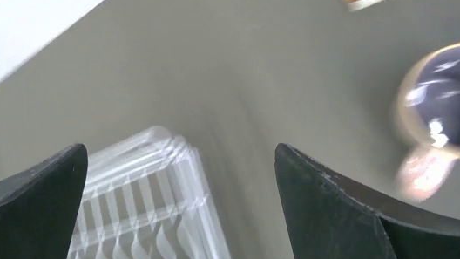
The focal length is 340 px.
What's the range from the camera to the cream mug (mm)? Approximately 352 mm.
lateral delta fingertips to the cream mug
Use mm. It comes to 257 mm to the right.
